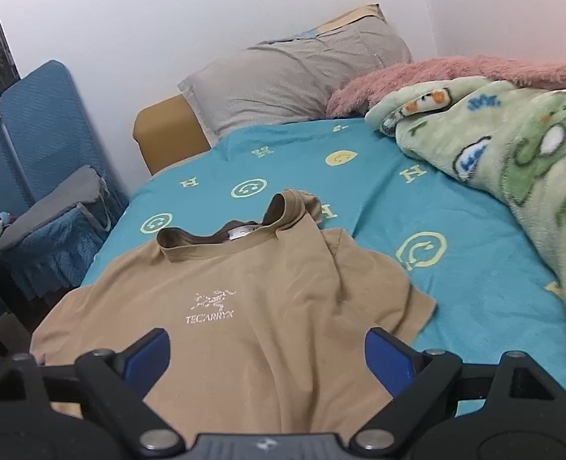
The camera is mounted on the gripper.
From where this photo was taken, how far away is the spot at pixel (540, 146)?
35.6 cm
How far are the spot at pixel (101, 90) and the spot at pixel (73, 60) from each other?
17.4 cm
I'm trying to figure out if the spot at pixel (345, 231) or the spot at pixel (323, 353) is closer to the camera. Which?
the spot at pixel (323, 353)
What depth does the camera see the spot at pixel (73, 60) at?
109.4 cm
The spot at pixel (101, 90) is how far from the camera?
116.2 cm
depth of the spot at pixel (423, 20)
108.2 cm
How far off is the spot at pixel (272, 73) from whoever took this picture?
98.6 cm
